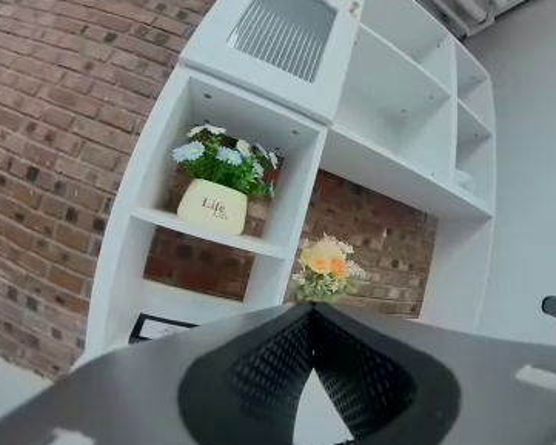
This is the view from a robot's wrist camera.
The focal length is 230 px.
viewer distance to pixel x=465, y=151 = 71.5 centimetres
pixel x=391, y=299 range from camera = 87.5 centimetres
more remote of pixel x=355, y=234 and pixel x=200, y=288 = Pixel x=355, y=234
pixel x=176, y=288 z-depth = 56.6 centimetres
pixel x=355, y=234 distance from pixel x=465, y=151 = 57.6 centimetres
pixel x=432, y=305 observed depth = 77.5 centimetres
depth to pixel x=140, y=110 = 59.2 centimetres
